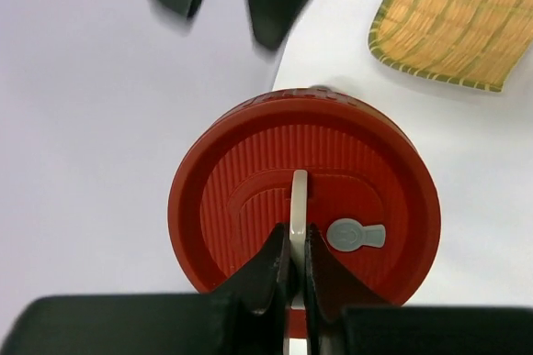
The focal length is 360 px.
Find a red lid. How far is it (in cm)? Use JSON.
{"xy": [369, 178], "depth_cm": 14.3}
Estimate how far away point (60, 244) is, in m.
0.527
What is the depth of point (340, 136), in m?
0.137
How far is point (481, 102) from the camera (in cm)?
40.5
